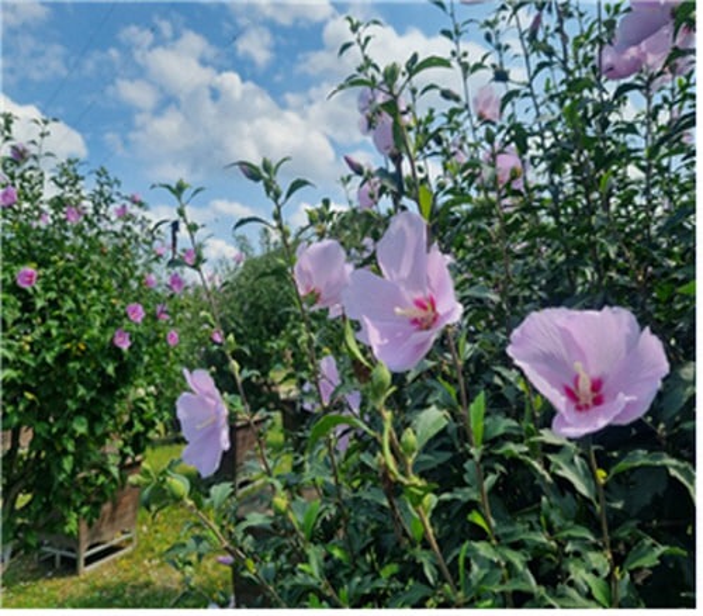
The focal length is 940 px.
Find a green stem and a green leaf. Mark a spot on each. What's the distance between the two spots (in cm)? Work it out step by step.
Green stem: at (603, 525), depth ≈ 57.3 cm
Green leaf: at (660, 462), depth ≈ 58.8 cm
Gap in the image plane ≈ 5.3 cm
Depth gap = 58.8 - 57.3 = 1.5 cm
Distance = √(gap in the image plane² + depth gap²) = √(5.3² + 1.5²) = 5.5 cm
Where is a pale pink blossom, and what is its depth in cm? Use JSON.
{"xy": [402, 296], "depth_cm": 58.2}
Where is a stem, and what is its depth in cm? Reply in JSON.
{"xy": [475, 456], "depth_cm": 56.1}
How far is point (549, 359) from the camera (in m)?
0.535
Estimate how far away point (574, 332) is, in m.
0.528
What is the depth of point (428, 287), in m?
0.573
